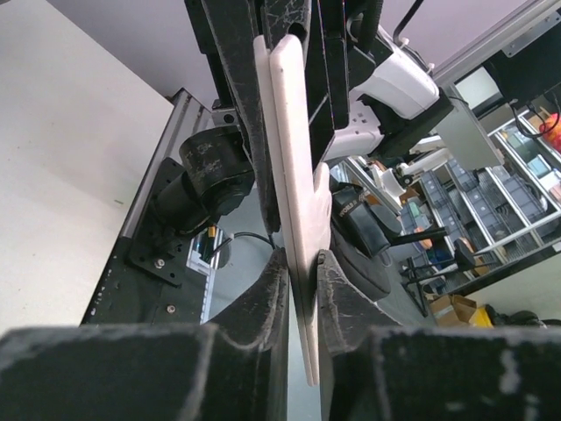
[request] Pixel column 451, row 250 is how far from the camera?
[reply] Close to 3984 millimeters.
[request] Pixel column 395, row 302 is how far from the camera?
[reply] Close to 3478 millimeters.
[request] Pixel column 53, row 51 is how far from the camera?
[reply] Close to 514 millimeters.
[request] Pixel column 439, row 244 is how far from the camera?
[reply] Close to 4054 millimeters.
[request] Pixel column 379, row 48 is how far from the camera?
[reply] Close to 306 millimeters.
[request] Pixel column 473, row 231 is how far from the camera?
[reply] Close to 4011 millimeters.
